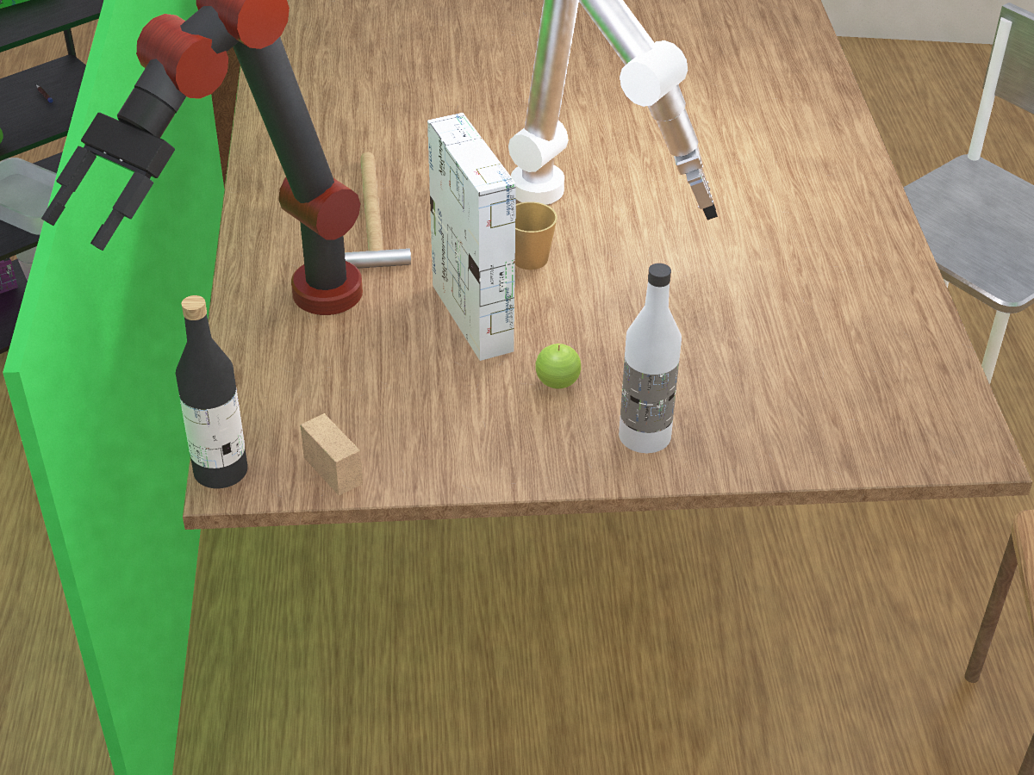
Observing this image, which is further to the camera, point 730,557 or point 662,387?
point 730,557

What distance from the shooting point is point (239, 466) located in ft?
7.108

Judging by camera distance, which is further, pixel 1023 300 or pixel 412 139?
pixel 1023 300

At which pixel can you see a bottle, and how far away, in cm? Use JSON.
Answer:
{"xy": [650, 369], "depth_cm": 212.6}

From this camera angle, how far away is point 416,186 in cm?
272.4

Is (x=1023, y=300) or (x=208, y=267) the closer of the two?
(x=1023, y=300)

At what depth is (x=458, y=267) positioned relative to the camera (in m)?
2.352

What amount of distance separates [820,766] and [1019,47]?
5.373 ft

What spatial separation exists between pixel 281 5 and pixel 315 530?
155.6 cm

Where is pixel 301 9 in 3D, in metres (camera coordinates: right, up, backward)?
(-0.442, 0.774, -3.191)

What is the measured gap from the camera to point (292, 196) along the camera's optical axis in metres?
2.349

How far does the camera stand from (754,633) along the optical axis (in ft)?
10.451

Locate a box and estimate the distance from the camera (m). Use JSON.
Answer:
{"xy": [472, 234], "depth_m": 2.246}

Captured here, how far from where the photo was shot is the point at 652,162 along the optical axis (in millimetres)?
2788

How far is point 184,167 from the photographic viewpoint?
3344 millimetres

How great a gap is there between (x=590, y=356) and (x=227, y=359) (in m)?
0.592

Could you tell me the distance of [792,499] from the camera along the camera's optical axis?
7.182ft

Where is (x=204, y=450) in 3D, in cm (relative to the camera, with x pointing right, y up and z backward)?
(-42.5, -8.6, -212.2)

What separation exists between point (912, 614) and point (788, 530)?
0.326 meters
